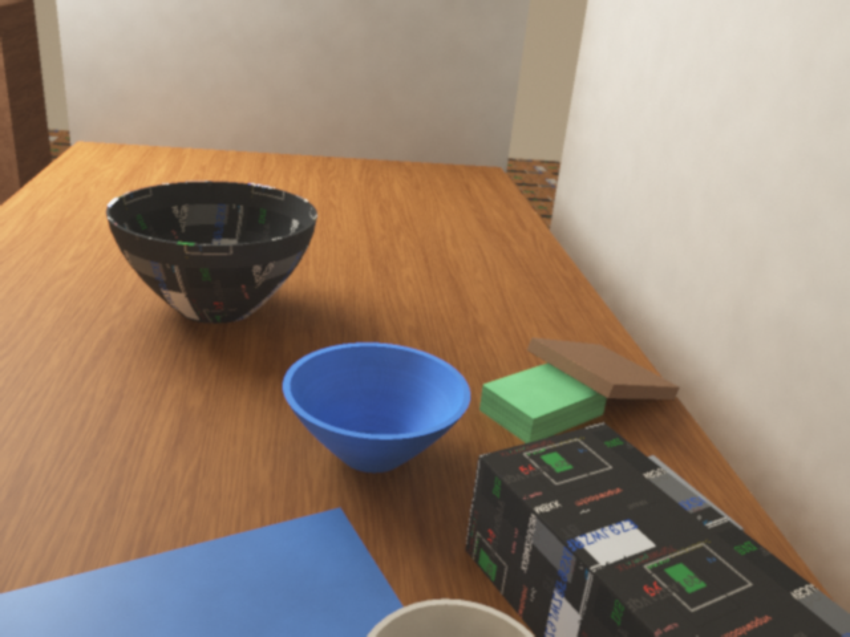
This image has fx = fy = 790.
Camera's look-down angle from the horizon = 25 deg
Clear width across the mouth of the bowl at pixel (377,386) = 0.128m
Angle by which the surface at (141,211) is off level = 72 deg
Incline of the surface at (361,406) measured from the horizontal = 50 deg
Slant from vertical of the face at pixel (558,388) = 90 deg
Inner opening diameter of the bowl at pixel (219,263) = 0.194m
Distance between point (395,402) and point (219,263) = 0.206m
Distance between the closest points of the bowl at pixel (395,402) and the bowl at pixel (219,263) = 0.133m
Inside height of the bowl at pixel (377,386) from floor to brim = 0.055m
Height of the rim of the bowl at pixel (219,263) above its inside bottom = 0.100m
